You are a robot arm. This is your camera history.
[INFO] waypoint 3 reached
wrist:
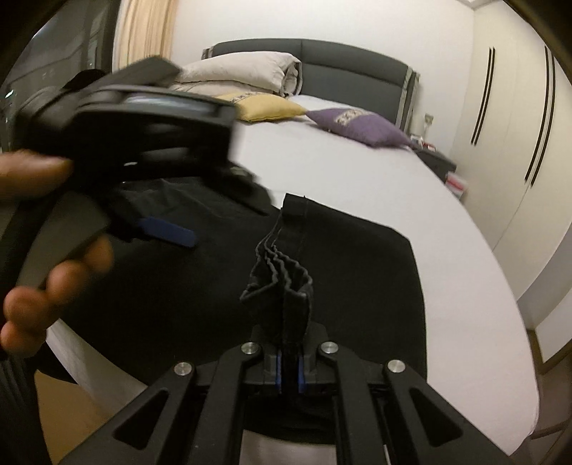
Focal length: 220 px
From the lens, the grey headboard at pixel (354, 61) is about 148.6 centimetres away.
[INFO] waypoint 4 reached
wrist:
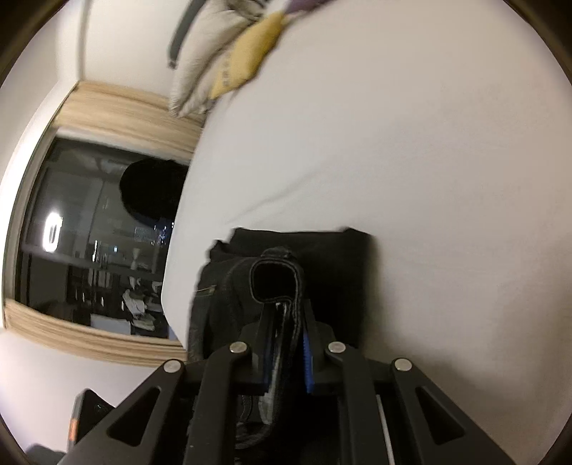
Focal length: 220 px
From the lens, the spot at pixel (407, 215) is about 14.5 centimetres away.
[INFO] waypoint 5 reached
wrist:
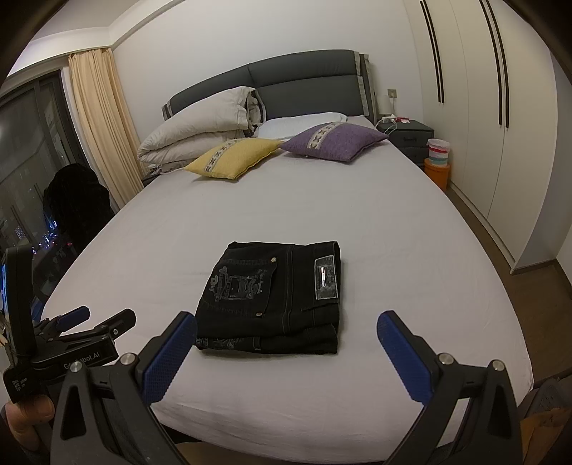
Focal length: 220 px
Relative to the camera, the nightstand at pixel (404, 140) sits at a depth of 172.4 centimetres.
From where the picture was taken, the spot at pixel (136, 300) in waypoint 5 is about 52.5 centimetres away.
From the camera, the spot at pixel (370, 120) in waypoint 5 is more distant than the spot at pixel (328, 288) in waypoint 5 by 146.8 centimetres.
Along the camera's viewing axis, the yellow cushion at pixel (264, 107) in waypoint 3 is 90.1 centimetres out.
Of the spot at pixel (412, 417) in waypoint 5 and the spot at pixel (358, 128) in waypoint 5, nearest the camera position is the spot at pixel (412, 417) in waypoint 5.
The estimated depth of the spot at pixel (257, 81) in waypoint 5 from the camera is 176.9 centimetres.
